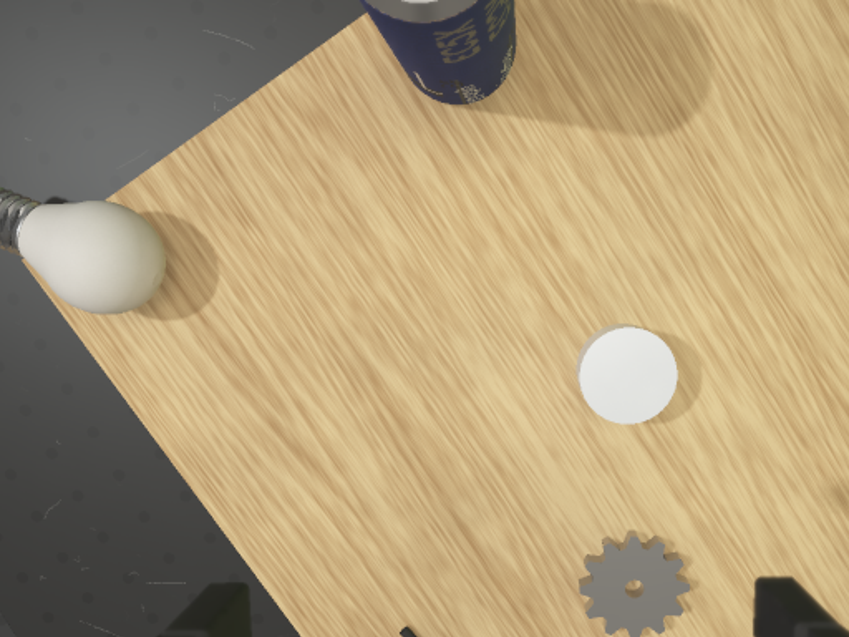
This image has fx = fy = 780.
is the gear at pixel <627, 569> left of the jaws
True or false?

False

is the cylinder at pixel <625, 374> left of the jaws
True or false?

False

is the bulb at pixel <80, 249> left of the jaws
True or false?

True

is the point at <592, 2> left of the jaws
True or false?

False

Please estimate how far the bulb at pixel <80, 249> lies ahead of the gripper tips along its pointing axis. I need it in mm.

220 mm along the approach axis.

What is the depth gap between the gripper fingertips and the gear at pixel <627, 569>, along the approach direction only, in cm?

Around 25.6 cm to go.

